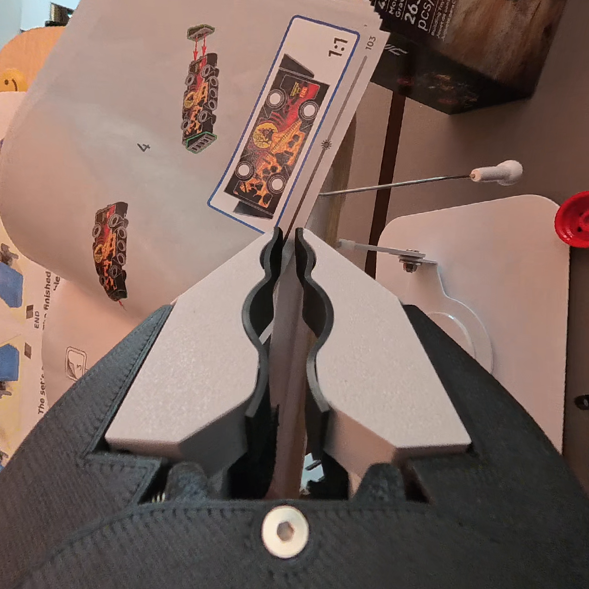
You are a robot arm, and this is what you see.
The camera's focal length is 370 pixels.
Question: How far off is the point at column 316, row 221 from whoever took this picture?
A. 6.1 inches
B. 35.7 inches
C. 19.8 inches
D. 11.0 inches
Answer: A.

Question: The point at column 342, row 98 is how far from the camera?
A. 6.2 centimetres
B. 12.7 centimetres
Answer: B.

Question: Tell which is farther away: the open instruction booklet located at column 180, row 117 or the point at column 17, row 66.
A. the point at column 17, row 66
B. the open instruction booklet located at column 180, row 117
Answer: A.

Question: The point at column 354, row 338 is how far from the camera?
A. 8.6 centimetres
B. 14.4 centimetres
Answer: A.

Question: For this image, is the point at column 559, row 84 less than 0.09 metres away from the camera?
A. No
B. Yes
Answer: A.

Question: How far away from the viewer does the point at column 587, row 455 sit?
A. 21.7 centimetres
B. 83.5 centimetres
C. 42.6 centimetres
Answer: A.

